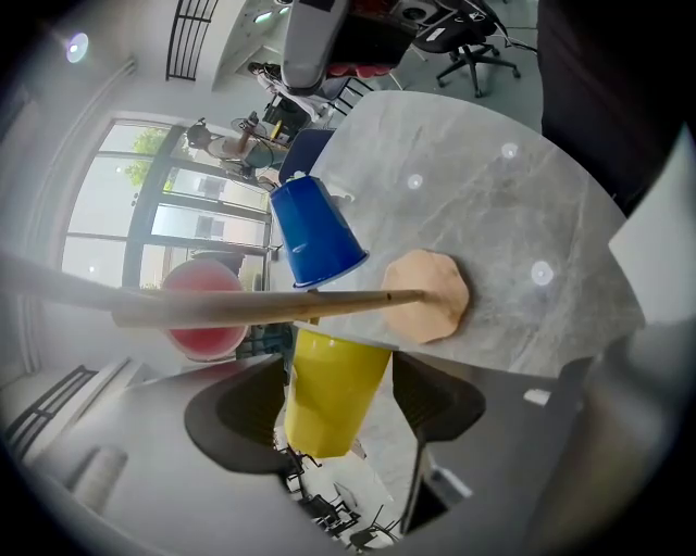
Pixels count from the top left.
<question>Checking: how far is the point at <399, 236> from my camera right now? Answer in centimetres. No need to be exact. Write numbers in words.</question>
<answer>Thirty-one centimetres.</answer>
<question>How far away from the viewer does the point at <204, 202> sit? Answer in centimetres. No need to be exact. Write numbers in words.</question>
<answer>Two hundred forty-nine centimetres.</answer>
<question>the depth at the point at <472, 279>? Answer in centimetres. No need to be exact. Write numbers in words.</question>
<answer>Twenty-one centimetres.</answer>
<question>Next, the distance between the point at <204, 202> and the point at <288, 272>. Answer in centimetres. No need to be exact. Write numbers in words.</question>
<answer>Two hundred twenty-eight centimetres.</answer>
